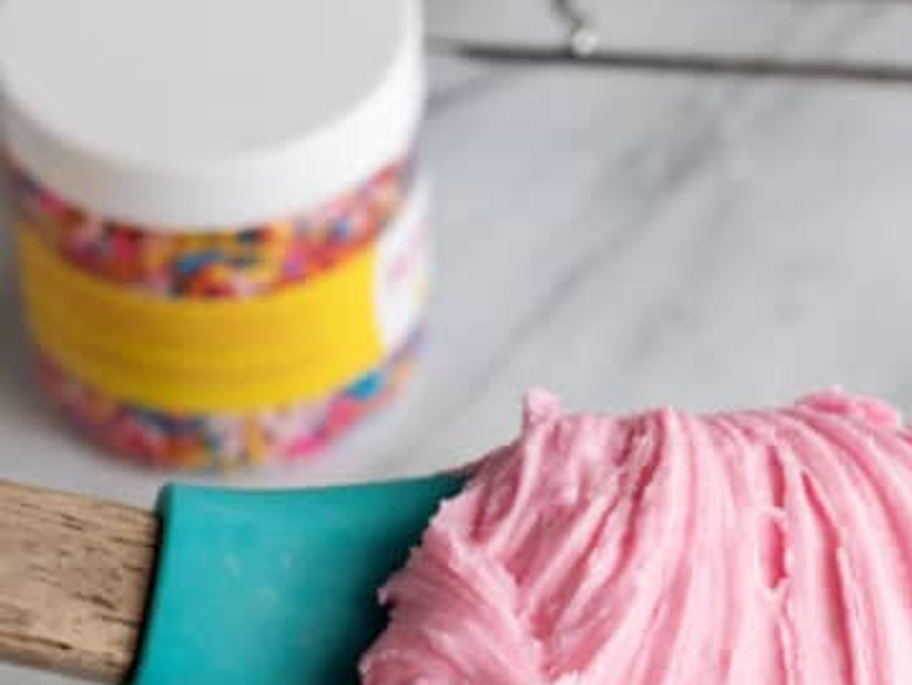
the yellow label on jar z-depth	58.6cm
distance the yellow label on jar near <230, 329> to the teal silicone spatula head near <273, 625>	8.0cm
